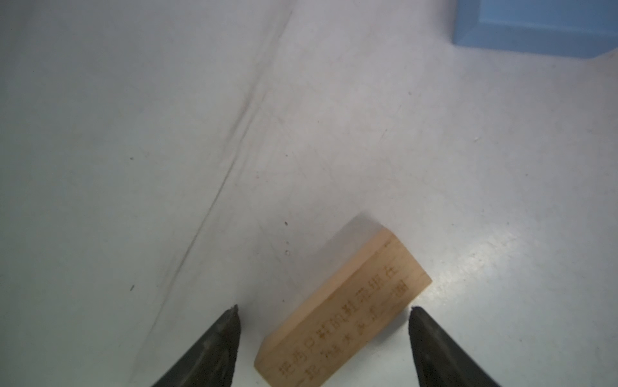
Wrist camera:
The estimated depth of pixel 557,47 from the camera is 82 millimeters.
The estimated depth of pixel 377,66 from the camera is 87 millimeters.
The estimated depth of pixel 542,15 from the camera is 73 millimeters.
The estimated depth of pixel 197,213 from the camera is 92 millimeters.
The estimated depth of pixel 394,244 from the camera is 81 millimeters.
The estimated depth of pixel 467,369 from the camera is 61 millimeters.
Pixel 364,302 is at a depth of 83 millimeters.
